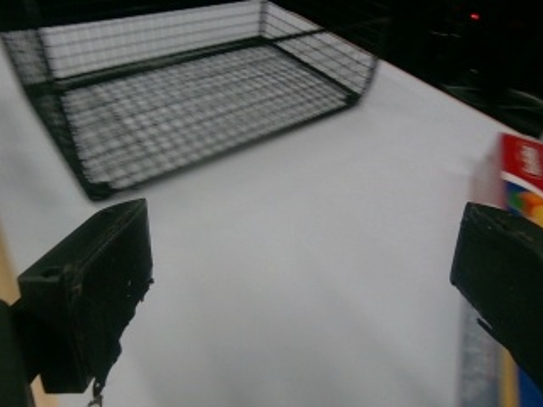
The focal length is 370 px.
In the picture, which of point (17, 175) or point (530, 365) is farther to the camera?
point (17, 175)

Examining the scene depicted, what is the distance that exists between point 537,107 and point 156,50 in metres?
1.870

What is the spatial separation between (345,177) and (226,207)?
0.382 feet

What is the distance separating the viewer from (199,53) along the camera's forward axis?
483 millimetres

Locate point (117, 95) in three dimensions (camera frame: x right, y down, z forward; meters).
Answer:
(-0.167, -0.117, 0.396)

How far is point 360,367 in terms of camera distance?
0.220m

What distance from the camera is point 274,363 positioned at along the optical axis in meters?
0.216

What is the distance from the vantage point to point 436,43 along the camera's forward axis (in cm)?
167.8

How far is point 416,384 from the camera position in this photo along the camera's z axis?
0.216 metres

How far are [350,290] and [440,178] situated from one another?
0.552ft

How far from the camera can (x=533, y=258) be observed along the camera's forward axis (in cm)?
7.1

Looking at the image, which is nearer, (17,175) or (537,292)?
(537,292)

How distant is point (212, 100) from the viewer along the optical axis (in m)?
0.408

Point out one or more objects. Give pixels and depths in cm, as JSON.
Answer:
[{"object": "basket", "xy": [185, 87], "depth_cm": 42.1}, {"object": "box", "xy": [538, 189], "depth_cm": 27.5}]

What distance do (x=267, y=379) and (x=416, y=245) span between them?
0.520 ft

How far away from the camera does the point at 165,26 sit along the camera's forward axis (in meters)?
0.514

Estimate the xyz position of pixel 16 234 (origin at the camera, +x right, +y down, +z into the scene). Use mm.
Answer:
(-182, 22, 258)

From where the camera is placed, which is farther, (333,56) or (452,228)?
(333,56)
